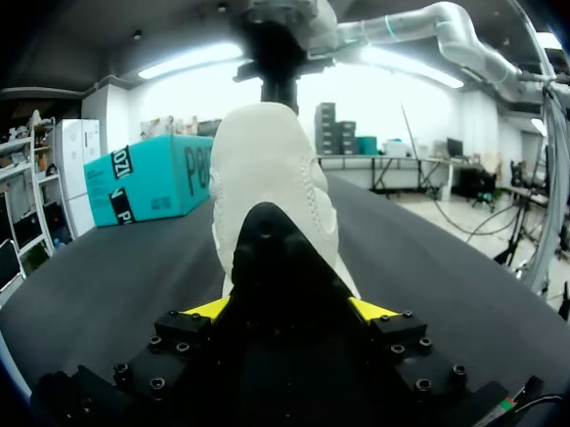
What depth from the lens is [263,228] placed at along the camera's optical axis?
76mm

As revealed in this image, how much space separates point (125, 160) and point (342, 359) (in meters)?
0.453

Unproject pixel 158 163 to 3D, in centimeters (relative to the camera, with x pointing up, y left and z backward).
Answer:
(9.4, 23.3, -32.4)

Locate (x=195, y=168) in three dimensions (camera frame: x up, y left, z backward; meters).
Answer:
(0.101, 0.200, -0.423)

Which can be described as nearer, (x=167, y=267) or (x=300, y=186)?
(x=300, y=186)

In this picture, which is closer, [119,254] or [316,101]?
[119,254]

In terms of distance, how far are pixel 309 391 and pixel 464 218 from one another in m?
3.258

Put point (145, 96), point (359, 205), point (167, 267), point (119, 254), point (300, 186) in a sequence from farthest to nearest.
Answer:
point (145, 96)
point (359, 205)
point (119, 254)
point (167, 267)
point (300, 186)

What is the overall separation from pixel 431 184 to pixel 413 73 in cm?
217.7

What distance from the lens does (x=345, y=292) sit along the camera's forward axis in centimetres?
8.7

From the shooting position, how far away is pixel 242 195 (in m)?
0.082

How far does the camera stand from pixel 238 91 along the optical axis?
2732mm

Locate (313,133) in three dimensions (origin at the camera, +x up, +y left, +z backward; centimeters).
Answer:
(120.8, -41.8, -292.3)

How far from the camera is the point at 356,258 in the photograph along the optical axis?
18.1cm

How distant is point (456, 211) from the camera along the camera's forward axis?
2388 millimetres

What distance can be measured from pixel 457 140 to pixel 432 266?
461.1cm

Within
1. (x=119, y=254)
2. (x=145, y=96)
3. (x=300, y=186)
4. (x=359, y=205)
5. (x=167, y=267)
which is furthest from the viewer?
(x=145, y=96)

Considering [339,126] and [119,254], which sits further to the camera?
[339,126]

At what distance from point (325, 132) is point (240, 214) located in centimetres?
280.2

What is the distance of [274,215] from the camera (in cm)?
7.7

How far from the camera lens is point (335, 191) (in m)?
0.472

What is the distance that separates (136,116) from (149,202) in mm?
3715

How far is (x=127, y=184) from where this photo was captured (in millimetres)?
328
